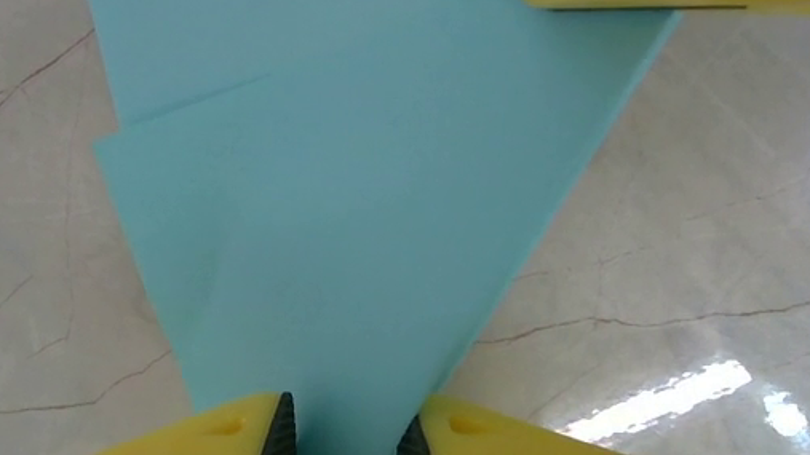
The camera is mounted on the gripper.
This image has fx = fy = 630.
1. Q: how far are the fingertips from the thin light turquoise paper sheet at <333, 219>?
3.2 centimetres
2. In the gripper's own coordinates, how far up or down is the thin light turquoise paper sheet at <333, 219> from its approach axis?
up by 2.2 centimetres
